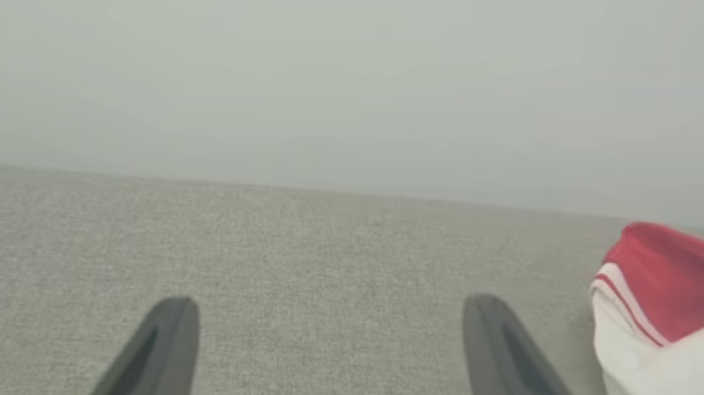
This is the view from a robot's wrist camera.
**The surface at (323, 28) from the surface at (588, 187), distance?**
291 mm

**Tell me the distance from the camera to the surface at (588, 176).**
638 mm

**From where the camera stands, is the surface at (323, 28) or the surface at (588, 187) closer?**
The surface at (323, 28)

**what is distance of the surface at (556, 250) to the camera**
399 mm

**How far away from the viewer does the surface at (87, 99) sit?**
564 mm

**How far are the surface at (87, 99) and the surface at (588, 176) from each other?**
451 mm

